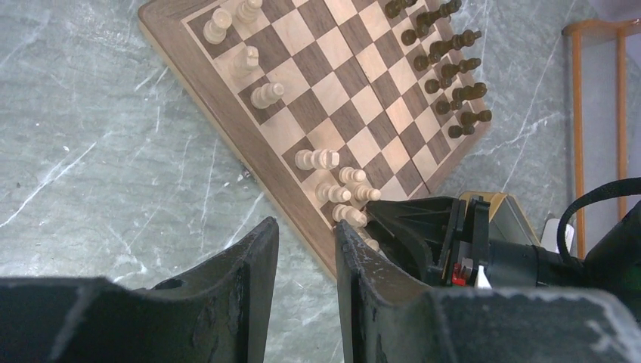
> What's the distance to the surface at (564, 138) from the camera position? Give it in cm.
55.8 cm
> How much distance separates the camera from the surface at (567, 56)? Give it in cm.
55.2 cm
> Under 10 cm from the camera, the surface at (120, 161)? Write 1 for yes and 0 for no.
0
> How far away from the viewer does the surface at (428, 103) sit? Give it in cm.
36.2 cm
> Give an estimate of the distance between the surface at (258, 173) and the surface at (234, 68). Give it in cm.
8.4 cm
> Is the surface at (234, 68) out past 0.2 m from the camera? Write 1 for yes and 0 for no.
1
